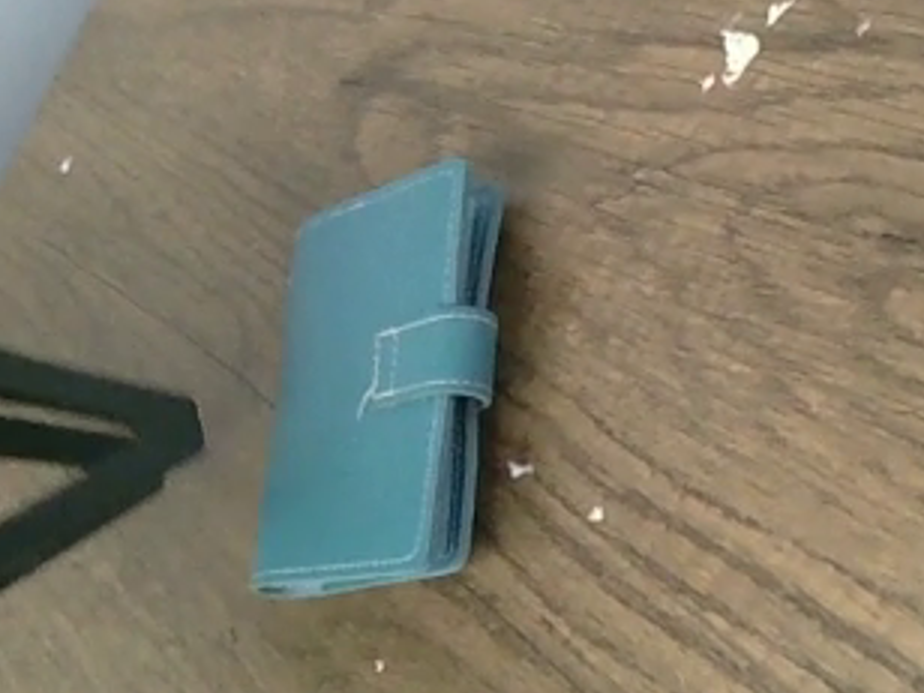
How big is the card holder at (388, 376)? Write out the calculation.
True size ≈ 10.5 cm
Opposite edges: (360, 585), (411, 174)
Size in pixels = √((411 − 360)² + (585 − 174)²) = 414 px
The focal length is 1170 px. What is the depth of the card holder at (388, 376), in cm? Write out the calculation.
Distance = focal length × true size / size in pixels = 1170 × 10.5 / 414 = 29.7 cm
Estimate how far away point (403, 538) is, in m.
0.268
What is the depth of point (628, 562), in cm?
25.9
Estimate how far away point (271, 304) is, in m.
0.364
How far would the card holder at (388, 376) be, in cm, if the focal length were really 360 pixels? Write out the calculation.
Distance = focal length × true size / size in pixels = 360 × 10.5 / 414 = 9.1 cm
